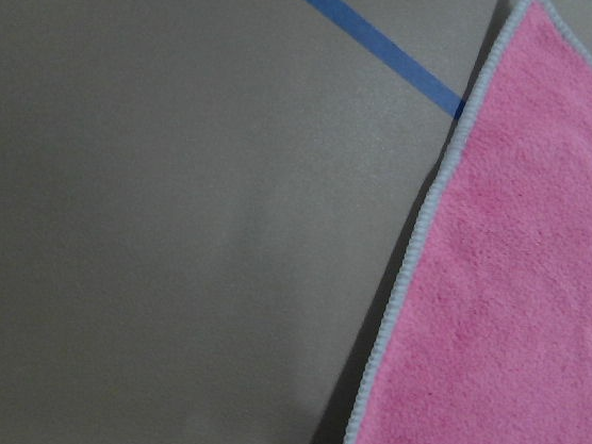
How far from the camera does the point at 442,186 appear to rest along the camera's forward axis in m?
0.198

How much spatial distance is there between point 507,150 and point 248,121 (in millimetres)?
118

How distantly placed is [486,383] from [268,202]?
11.7cm

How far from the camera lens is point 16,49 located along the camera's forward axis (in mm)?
142

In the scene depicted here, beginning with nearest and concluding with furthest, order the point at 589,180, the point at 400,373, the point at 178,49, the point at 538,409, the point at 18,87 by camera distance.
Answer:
the point at 18,87
the point at 178,49
the point at 400,373
the point at 538,409
the point at 589,180

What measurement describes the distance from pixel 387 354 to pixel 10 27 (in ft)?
0.521

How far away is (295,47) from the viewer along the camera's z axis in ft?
0.589

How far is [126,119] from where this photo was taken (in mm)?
153

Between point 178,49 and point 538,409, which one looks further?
point 538,409

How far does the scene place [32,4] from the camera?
0.145 meters

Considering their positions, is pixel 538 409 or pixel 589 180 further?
pixel 589 180

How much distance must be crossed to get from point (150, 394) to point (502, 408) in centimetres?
14.2

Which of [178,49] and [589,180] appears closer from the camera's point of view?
[178,49]

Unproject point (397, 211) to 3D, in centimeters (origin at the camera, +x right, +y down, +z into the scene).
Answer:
(4.0, -0.4, 19.2)

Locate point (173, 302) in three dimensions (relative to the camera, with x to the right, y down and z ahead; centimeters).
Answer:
(-3.8, 2.5, 15.3)

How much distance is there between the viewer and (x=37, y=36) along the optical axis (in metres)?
0.145

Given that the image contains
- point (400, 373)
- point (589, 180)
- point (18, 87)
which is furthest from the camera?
point (589, 180)

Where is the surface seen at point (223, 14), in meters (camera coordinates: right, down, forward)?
(-0.025, -0.070, 0.169)

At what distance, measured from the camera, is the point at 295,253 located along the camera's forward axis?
172 millimetres

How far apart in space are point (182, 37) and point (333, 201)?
75mm

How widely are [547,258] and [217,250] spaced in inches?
5.96

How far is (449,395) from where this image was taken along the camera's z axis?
19.1 centimetres

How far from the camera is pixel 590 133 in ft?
0.802
